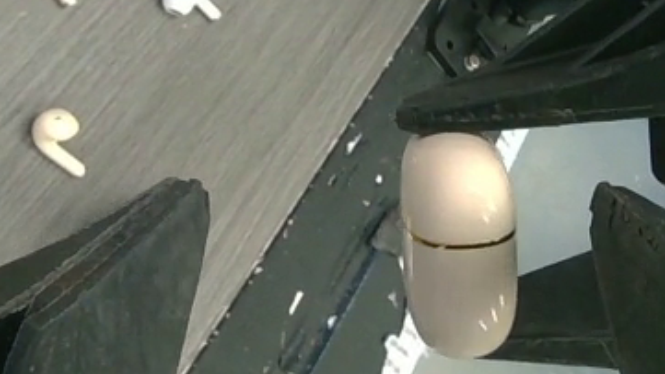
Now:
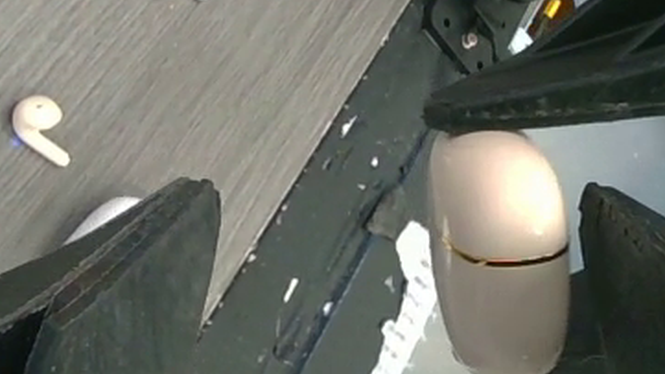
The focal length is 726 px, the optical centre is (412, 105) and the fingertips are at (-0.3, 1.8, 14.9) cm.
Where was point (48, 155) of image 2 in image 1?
[65, 166]
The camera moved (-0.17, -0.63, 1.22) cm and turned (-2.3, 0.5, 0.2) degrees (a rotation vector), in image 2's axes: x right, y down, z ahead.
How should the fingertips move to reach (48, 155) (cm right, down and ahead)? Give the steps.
Match in image 1: (65, 166)
Lens distortion: small
Without the rotation = (65, 166) rotated by (2.3, -0.5, -0.2) degrees = (58, 138)
Disparity in y = 138 - 155 = -17 px
Pixels from centre = 138 - 105 = 33 px
Depth = (focal length * move down - pixels from centre * move ahead) / disparity = (726 * (-0.63) - 33 * 1.22) / (-17) = (-457.38 - 40.26) / (-17) = -497.64 / (-17) = 29.3 cm
Right of the camera: about -14.9 cm
Down from the camera: about 2.0 cm
Offset = (right, down, depth) - fingertips = (-14.9, 2.0, 29.3) - (-0.3, 1.8, 14.9) = (-14.6, 0.2, 14.4) cm
Between the fingers? no
